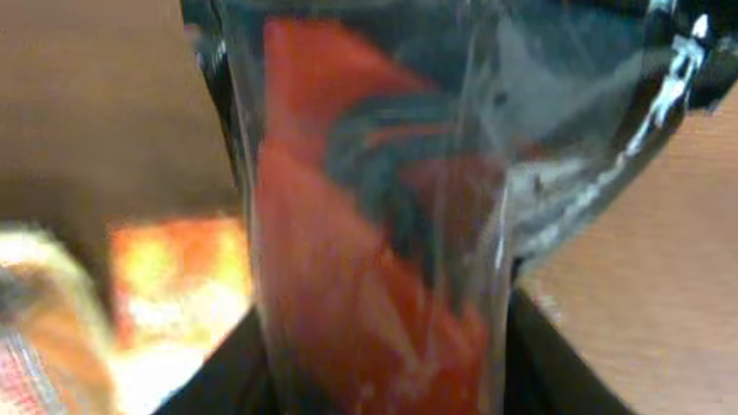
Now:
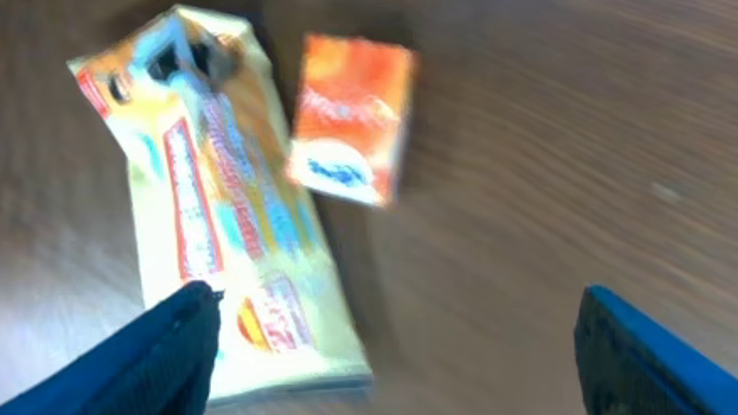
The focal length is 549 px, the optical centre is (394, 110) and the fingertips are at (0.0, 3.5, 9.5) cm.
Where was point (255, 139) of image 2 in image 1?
[71, 376]
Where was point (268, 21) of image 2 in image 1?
[74, 224]
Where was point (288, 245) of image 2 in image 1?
out of view
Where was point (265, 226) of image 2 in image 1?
out of view
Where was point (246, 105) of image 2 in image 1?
[55, 337]
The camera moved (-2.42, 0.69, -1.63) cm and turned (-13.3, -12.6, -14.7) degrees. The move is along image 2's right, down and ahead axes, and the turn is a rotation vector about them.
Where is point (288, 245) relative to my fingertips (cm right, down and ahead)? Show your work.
Same point in image 1: out of view, so can't triangulate
Estimated depth ≈ 27.2 cm
Right of the camera = (x − centre x) × depth / focal length = (288 − 394) × 27.2 / 549 = -5.3 cm
Down from the camera = (y − centre y) × depth / focal length = (245 − 110) × 27.2 / 549 = 6.7 cm
Offset = (right, down, depth) − fingertips = (-5.3, 6.7, 27.2) − (0.0, 3.5, 9.5) = (-5.3, 3.2, 17.7) cm
If I closed now, would that point be between the fingertips? no
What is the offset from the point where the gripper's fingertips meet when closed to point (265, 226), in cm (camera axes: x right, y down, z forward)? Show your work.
Same point in image 1: out of view, so can't triangulate
Estimated depth ≈ 26.9 cm
Right of the camera = (x − centre x) × depth / focal length = (265 − 394) × 26.9 / 549 = -6.3 cm
Down from the camera = (y − centre y) × depth / focal length = (226 − 110) × 26.9 / 549 = 5.7 cm
Offset = (right, down, depth) − fingertips = (-6.3, 5.7, 26.9) − (0.0, 3.5, 9.5) = (-6.3, 2.2, 17.4) cm
If I closed now, would that point be between the fingertips? no
